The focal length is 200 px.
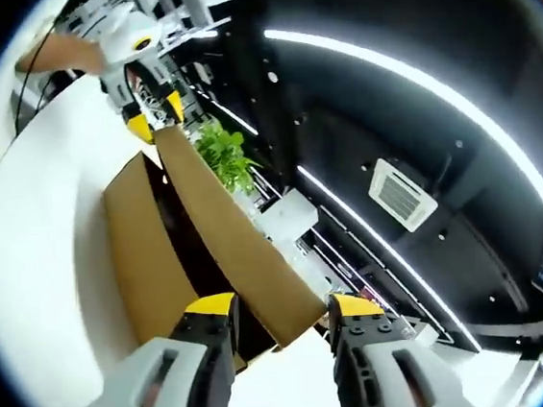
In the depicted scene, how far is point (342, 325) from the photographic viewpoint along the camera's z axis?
0.069 metres

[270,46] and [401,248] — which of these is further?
[401,248]

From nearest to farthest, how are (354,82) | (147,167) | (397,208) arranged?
(147,167) < (354,82) < (397,208)

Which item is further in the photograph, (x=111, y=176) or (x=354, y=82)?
(x=354, y=82)

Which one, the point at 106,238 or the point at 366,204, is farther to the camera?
the point at 366,204

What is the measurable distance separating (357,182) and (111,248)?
364.8cm

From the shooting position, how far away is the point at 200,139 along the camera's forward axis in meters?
0.824

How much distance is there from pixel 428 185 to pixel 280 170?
392.6 centimetres

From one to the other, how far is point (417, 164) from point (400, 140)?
0.378 m

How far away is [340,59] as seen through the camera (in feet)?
6.299

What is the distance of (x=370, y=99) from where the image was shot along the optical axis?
2029 mm

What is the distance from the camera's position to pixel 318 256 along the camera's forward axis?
568.8 centimetres

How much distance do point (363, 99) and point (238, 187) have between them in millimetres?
2170

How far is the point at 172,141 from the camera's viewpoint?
0.220 metres

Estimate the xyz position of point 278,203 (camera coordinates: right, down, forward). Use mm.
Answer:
(182, 13, 5423)

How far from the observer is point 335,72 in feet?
7.025

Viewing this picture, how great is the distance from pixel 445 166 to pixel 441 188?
483mm

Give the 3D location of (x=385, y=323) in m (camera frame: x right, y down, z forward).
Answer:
(0.047, 0.050, 0.063)

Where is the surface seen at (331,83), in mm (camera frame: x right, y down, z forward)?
(807, -1651, 2350)

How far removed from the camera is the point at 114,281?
0.149m

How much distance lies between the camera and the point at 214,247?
0.141 metres

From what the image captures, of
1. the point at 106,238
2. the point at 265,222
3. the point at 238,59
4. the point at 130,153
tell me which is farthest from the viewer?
the point at 265,222

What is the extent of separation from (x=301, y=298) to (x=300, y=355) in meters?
0.486
